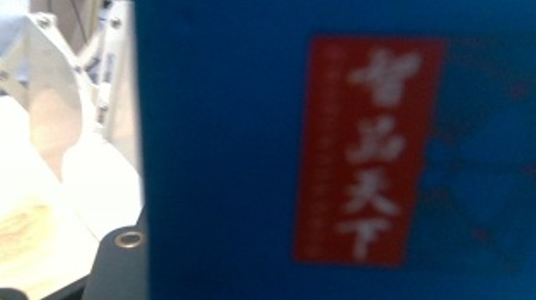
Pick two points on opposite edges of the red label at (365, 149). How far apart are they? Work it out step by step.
Actual span ≈ 1.4 cm
Edge pixels: (304, 144), (422, 155)
Apparent span = √((422 − 304)² + (155 − 144)²) = 119 px
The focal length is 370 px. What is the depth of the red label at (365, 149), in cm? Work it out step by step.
Depth = focal length × actual span ÷ apparent span = 370 × 1.4 ÷ 119 = 4.4 cm
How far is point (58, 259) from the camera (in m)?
0.31
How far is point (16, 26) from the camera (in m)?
1.83
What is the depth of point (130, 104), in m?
0.40
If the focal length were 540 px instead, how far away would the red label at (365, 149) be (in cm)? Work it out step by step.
Depth = focal length × actual span ÷ apparent span = 540 × 1.4 ÷ 119 = 6.4 cm
